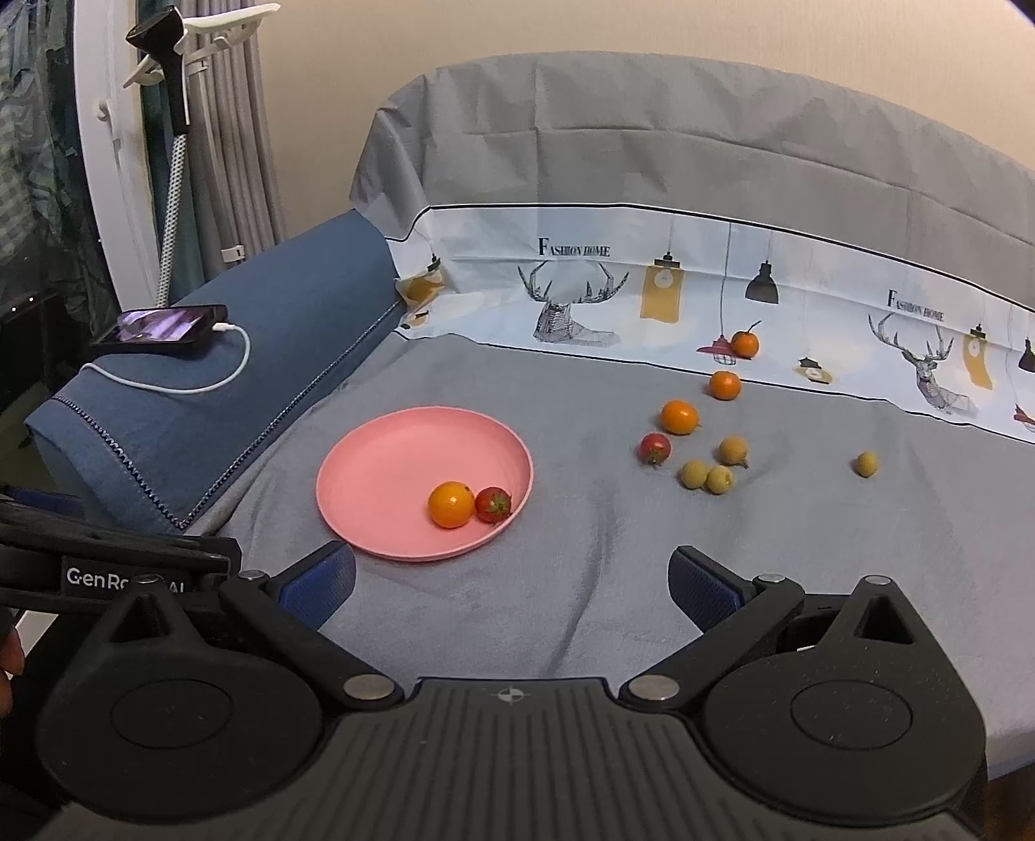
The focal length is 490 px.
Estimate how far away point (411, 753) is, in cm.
4.5
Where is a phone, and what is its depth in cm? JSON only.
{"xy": [162, 327], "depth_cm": 37.8}
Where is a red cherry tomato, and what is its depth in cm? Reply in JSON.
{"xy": [493, 503], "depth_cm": 39.6}
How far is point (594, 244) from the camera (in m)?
0.699
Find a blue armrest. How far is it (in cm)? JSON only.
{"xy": [214, 402], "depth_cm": 38.6}
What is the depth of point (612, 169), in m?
0.644
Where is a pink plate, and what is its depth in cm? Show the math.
Pixel: (387, 466)
Edges: (315, 491), (533, 477)
Span in pixels = √((533 − 315)² + (491 − 477)²) = 218 px
Physical span ≈ 19.7 cm
Depth = focal length × physical span ÷ span in pixels = 490 × 19.7 ÷ 218 = 44.3 cm
